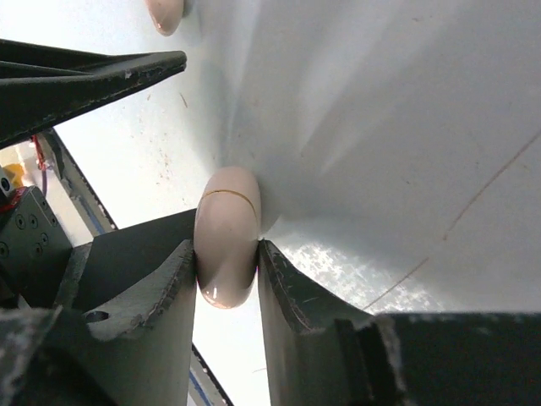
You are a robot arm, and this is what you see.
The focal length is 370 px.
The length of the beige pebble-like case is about 0.054 metres.
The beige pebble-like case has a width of 0.022 metres.
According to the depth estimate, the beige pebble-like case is 0.122 metres from the camera.
